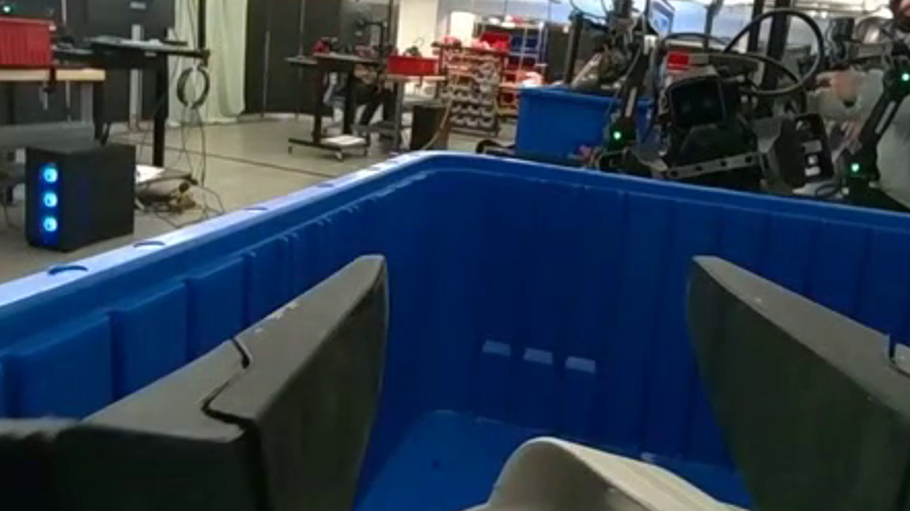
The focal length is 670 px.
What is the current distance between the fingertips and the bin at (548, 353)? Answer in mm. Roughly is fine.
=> 408
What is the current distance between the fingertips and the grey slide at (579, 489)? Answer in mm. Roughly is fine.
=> 188
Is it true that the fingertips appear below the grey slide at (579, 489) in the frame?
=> no
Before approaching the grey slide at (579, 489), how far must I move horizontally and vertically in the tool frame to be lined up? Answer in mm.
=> right 25, down 151
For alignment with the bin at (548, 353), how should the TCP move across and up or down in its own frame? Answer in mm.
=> right 32, down 240
